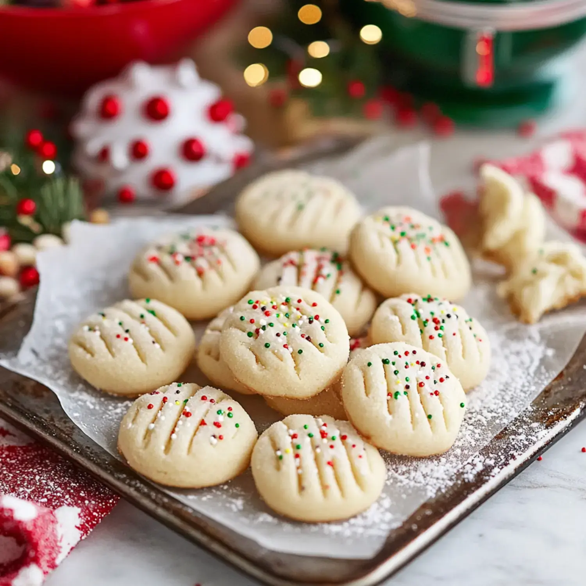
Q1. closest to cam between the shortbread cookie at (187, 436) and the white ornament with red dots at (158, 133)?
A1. The shortbread cookie is in front.

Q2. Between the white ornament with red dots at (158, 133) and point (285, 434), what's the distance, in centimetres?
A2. ~22.1 centimetres

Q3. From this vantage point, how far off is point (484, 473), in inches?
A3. Roughly 18.4 inches from the viewpoint.

